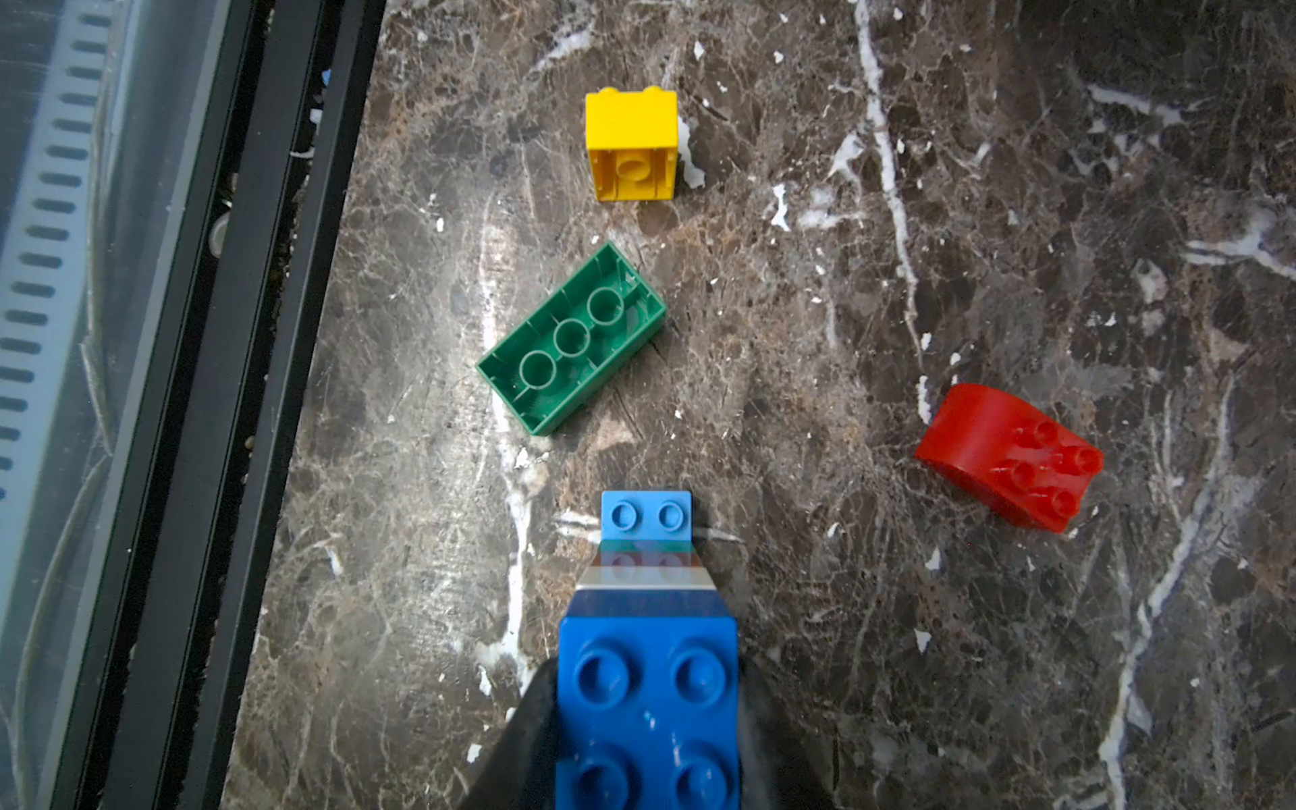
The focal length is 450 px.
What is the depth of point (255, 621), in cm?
17.9
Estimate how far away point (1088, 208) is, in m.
0.185
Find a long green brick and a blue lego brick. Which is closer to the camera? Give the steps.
Long green brick: pixel (578, 339), depth ≈ 16.9 cm
Blue lego brick: pixel (645, 673), depth ≈ 7.7 cm
Depths: 7.7 < 16.9
Closer: blue lego brick
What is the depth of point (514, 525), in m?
0.179
